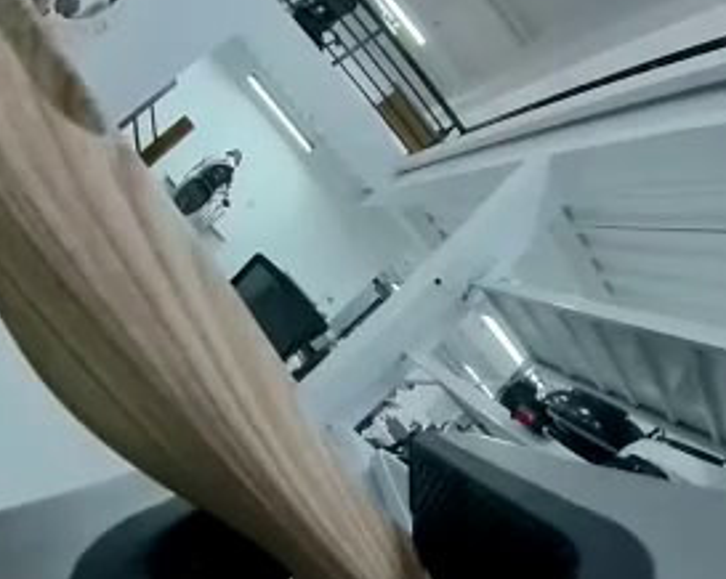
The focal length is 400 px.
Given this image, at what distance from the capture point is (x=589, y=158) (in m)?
1.758

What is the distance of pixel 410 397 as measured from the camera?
6.144 m

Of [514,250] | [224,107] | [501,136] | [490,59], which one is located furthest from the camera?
[490,59]

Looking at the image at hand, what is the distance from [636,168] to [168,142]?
369.3cm

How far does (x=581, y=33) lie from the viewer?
14.292ft

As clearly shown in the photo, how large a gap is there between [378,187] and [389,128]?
72.3 centimetres

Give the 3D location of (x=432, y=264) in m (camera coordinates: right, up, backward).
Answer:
(0.341, 0.122, -1.957)

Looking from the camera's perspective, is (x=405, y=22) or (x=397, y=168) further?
(x=405, y=22)

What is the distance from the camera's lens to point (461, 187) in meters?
2.957

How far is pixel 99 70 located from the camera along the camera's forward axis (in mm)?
1986

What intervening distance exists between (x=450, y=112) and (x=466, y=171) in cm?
224.7

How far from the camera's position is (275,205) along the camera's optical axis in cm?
489.9

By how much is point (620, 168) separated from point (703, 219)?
0.632 metres

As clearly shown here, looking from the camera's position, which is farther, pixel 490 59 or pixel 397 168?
pixel 490 59

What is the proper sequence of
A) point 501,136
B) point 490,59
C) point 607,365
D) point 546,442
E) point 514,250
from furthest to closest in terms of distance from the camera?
point 490,59, point 501,136, point 514,250, point 607,365, point 546,442

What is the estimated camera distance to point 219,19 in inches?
87.13

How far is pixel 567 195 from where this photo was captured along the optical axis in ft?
6.515

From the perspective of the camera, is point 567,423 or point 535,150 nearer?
point 567,423

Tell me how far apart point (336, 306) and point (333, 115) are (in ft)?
8.161

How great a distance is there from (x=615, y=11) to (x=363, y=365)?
5.126 m

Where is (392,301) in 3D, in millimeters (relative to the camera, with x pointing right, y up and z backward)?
(141, -58, -1925)

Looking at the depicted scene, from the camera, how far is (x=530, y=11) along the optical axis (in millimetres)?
4706

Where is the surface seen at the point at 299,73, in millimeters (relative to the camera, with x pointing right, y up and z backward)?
(-709, 2438, -4086)
